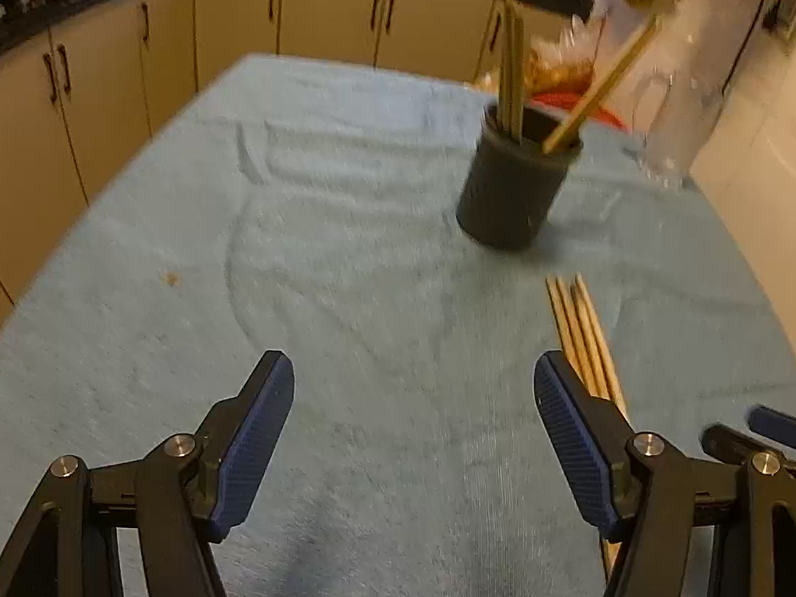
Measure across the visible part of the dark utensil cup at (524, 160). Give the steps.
Physical size: about 12.3 cm
Edge pixels: (498, 249), (539, 110)
Size in pixels = sqrt((539 - 498)^2 + (249 - 110)^2) = 145 px
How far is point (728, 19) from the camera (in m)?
0.538
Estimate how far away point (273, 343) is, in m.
0.249
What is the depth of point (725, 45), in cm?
61.0
